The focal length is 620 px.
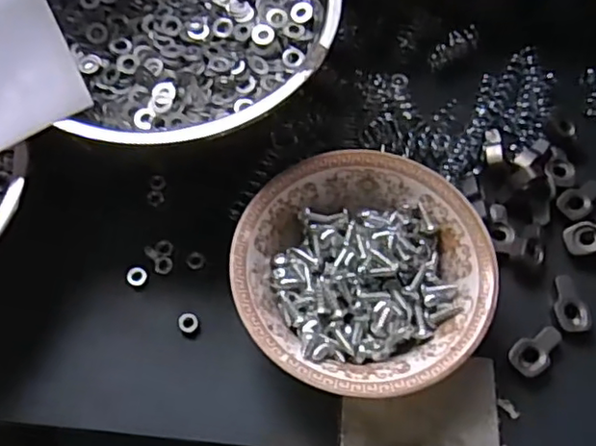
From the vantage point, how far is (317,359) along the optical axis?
0.912 ft

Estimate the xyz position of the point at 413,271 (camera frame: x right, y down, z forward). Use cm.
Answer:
(5.6, 2.3, 30.0)

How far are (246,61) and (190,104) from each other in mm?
39

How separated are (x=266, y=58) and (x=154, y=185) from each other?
0.096 m

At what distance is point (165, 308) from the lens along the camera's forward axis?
1.073 ft

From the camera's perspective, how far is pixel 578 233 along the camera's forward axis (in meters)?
0.336

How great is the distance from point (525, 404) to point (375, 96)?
18.6cm

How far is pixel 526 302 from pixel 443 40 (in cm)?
16.9

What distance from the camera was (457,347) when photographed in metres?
0.277

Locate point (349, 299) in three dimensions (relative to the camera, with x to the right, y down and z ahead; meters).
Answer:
(0.025, 0.037, 0.300)

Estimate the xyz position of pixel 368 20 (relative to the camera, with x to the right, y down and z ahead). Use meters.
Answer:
(0.044, -0.129, 0.394)

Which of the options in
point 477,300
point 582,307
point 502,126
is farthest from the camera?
point 502,126

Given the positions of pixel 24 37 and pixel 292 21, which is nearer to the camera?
pixel 24 37

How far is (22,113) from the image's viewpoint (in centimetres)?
28.8

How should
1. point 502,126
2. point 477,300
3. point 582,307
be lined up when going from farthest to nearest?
point 502,126
point 582,307
point 477,300

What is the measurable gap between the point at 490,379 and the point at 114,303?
0.195m

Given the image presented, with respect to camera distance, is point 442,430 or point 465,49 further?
point 465,49

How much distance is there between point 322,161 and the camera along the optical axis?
1.042 feet

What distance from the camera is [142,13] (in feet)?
1.137

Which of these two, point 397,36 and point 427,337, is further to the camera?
point 397,36

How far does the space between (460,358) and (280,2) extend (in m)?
0.213

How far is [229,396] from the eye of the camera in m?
0.314

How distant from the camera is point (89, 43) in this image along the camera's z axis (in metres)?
0.335
